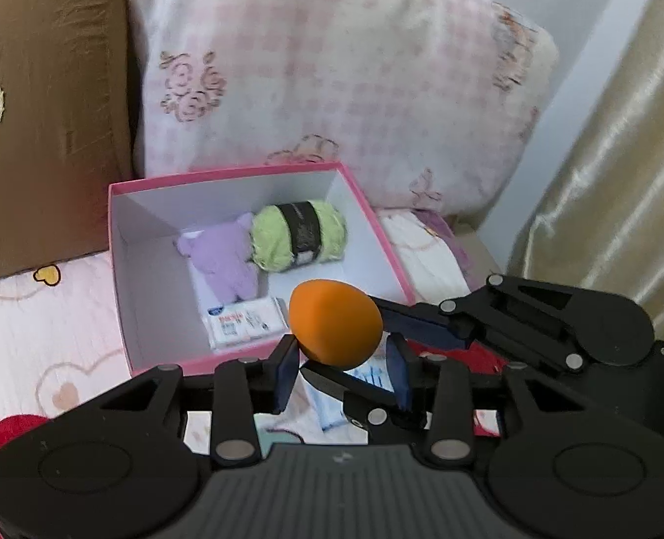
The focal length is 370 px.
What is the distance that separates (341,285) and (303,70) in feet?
0.926

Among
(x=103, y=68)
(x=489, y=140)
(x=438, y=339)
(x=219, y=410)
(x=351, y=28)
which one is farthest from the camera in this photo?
(x=489, y=140)

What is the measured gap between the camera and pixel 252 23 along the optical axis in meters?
0.280

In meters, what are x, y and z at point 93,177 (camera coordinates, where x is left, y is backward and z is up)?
(0.246, -0.312, 0.093)

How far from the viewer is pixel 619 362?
0.359ft

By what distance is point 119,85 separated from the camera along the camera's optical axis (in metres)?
0.288

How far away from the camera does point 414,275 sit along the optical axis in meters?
0.526

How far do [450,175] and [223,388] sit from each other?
544mm

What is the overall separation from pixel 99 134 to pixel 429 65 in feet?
1.245

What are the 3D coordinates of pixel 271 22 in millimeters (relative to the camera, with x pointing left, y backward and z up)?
(58, -287, 232)

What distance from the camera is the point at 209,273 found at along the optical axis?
0.413 meters

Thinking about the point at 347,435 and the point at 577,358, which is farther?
the point at 347,435

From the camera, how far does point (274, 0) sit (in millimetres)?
269

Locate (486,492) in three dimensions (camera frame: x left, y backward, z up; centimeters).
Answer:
(-2.6, -5.0, -3.8)

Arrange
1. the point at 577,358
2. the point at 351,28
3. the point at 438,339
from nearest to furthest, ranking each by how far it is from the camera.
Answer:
the point at 577,358, the point at 438,339, the point at 351,28

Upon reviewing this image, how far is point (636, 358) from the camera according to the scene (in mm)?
106

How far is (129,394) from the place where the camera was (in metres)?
0.079

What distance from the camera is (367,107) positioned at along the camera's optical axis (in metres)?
0.412

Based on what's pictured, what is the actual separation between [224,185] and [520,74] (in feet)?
1.485

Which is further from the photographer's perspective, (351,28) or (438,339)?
(351,28)

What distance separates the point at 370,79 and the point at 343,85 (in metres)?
0.033

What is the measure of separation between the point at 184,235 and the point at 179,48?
0.778ft

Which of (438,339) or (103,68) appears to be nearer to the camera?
(438,339)
